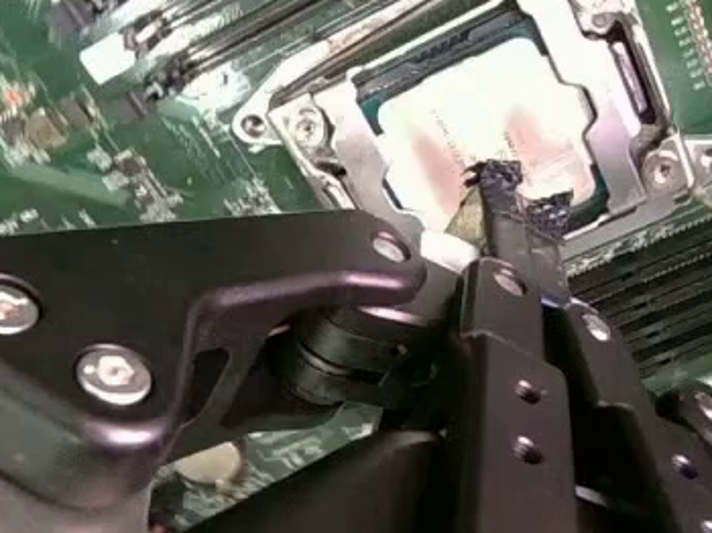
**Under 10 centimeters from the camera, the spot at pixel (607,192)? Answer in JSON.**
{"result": false}

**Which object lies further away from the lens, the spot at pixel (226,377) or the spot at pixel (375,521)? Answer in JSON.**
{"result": "spot at pixel (226,377)"}

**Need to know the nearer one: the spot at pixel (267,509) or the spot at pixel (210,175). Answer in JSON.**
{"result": "spot at pixel (267,509)"}

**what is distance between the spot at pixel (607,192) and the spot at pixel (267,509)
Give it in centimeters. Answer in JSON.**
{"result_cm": 14}

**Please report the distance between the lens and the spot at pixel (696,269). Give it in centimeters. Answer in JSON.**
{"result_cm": 20}

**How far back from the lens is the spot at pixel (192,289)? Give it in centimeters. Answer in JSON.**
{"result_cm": 9}

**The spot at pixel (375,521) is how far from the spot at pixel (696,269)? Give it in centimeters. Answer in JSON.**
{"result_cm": 15}

